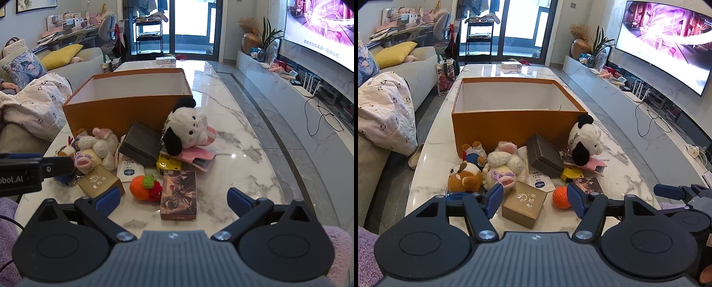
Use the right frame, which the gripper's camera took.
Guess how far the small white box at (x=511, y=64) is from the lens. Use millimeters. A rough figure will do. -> 899
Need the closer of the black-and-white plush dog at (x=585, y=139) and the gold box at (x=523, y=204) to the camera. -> gold box
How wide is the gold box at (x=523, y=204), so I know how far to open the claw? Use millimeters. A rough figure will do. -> 62
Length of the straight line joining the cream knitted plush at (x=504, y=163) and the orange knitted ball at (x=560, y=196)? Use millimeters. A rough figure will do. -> 122
